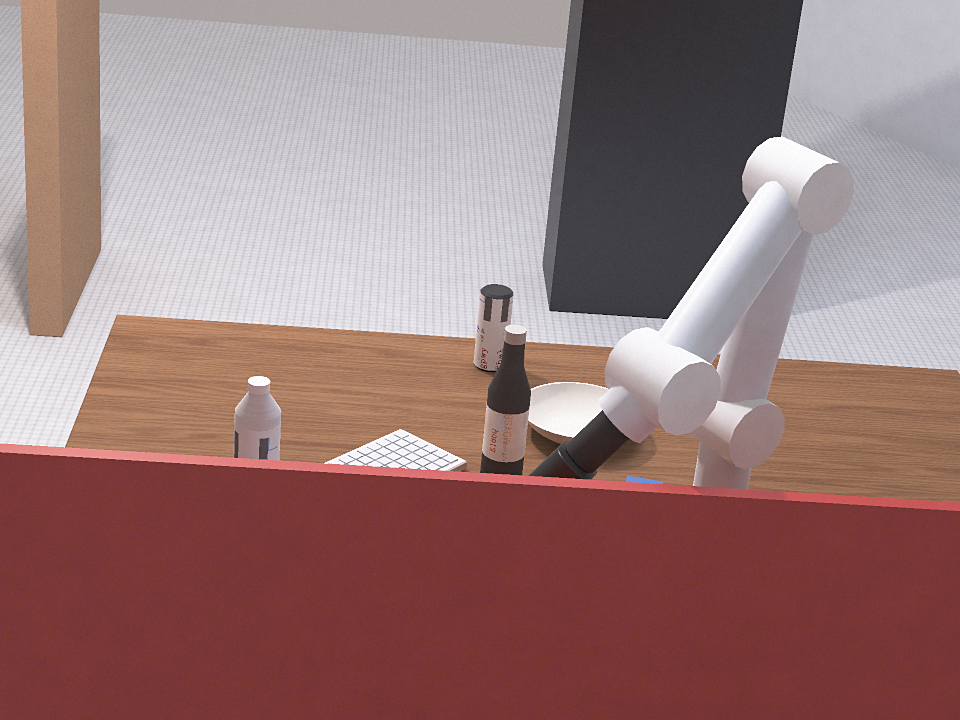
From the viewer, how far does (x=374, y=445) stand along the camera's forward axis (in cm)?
253.0

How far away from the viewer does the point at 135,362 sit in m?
2.744

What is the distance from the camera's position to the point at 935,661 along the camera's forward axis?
6.862 ft

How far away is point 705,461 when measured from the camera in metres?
2.320

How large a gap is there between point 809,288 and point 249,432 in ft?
9.208

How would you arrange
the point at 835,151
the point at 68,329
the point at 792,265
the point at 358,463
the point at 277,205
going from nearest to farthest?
the point at 792,265 → the point at 358,463 → the point at 68,329 → the point at 277,205 → the point at 835,151

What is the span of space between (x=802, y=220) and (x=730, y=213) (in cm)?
235.6

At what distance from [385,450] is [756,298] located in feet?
1.976

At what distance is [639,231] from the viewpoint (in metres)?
4.509

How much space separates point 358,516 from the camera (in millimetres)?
1985

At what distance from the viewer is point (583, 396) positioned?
2716 mm

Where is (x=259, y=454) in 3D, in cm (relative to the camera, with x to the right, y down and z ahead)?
(-30.0, 12.9, 240.4)

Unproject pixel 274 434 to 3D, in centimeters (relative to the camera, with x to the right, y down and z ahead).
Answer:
(-28.0, 10.1, 240.4)

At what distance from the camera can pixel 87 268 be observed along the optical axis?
4.506m

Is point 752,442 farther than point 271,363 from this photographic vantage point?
No

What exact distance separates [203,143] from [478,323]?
9.723 ft

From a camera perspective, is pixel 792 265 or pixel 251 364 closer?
pixel 792 265
